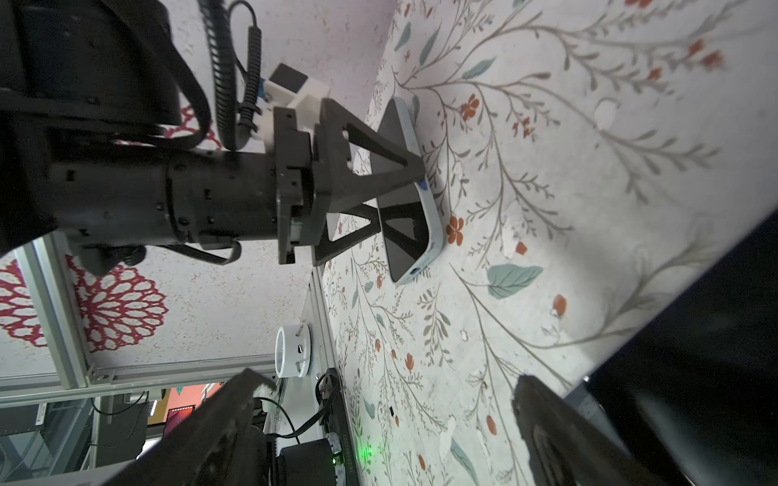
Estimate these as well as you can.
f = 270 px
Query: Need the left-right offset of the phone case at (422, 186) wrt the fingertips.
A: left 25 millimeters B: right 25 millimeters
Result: B
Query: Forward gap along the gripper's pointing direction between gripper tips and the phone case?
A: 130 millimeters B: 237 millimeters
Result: A
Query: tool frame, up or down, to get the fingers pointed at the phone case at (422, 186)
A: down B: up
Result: B
